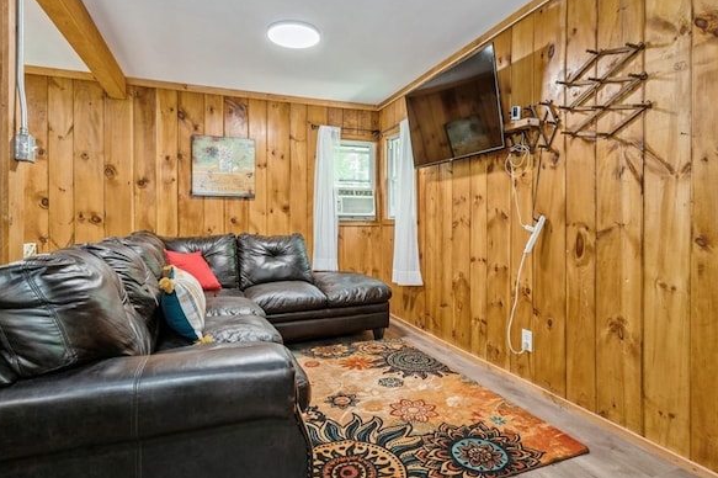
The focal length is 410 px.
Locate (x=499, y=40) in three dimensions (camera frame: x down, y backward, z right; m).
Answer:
(-1.37, -2.79, 0.96)

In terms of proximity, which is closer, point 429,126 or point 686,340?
point 686,340

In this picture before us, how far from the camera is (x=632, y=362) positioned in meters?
1.96

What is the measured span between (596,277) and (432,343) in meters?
1.71

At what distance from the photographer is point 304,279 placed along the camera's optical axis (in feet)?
12.5

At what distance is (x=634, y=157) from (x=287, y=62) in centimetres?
266

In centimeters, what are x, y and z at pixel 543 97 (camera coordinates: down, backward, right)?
(-84, -244, 111)

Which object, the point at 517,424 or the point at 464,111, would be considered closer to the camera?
the point at 517,424

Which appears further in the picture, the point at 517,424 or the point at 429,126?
the point at 429,126

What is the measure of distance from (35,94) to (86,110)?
15.9 inches

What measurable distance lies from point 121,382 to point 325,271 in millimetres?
3300

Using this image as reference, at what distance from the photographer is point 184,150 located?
4.08 metres

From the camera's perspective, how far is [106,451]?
98 centimetres

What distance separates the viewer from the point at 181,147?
4.07 m

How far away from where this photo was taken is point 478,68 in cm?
262

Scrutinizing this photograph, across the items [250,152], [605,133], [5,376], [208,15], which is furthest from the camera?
[250,152]

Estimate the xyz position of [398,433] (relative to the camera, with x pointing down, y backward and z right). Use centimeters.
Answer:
(94, -199, 19)

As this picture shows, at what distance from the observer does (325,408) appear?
2237 millimetres

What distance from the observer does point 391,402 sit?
91.4 inches

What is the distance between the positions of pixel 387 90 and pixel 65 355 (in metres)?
3.76

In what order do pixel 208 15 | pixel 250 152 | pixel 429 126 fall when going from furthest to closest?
pixel 250 152 > pixel 429 126 > pixel 208 15

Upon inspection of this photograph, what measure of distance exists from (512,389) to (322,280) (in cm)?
186

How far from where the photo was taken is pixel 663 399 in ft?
5.98
